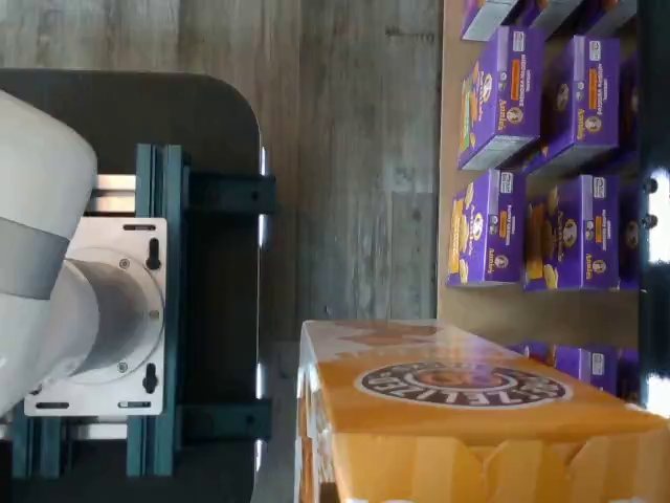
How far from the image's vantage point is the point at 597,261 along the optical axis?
2.549ft

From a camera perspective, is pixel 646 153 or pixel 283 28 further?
pixel 283 28

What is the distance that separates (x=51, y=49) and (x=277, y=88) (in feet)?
1.209

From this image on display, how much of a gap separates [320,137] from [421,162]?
0.569ft

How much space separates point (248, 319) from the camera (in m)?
0.688

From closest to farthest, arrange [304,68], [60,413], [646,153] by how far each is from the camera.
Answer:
[646,153] < [60,413] < [304,68]

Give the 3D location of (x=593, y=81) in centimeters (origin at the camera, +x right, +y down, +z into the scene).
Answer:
(31.1, -22.6, 79.3)

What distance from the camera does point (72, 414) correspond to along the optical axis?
23.66 inches

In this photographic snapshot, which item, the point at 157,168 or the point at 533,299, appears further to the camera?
the point at 533,299

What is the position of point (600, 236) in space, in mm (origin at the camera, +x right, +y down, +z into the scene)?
(315, -33, 780)

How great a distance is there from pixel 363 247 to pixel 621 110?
42.8 cm

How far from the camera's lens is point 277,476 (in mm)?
1005

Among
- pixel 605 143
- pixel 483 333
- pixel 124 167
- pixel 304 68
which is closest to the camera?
pixel 124 167

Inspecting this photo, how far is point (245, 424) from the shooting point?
2.157 feet

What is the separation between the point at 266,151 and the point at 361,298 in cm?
28.9

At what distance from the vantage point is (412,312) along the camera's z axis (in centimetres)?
103.8

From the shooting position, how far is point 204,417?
2.131ft

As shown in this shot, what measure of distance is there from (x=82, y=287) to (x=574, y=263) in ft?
1.934

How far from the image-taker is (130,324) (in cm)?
58.5

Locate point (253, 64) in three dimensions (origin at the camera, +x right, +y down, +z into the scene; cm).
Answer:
(-15.0, -32.9, 105.3)

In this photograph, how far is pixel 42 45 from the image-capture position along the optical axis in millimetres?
1030

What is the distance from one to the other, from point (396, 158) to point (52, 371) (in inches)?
29.12
